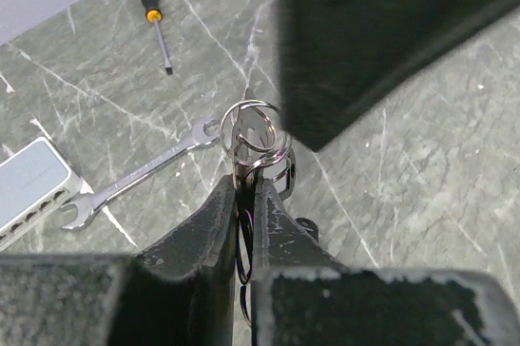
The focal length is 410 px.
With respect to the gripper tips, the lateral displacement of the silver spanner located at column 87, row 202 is 161 mm left.
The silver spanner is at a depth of 379 mm.
